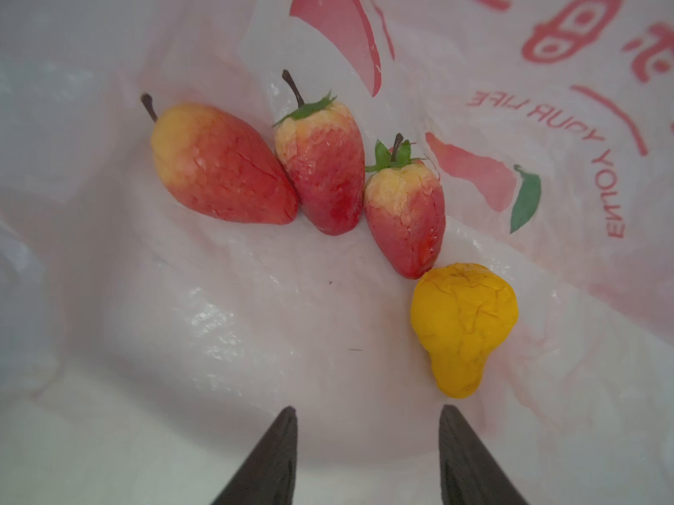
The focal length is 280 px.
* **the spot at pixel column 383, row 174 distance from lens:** 175 mm
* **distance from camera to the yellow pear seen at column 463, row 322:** 160 mm
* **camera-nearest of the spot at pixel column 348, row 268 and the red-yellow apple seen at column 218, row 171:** The red-yellow apple seen at column 218, row 171
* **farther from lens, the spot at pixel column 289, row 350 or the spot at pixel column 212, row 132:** The spot at pixel column 289, row 350
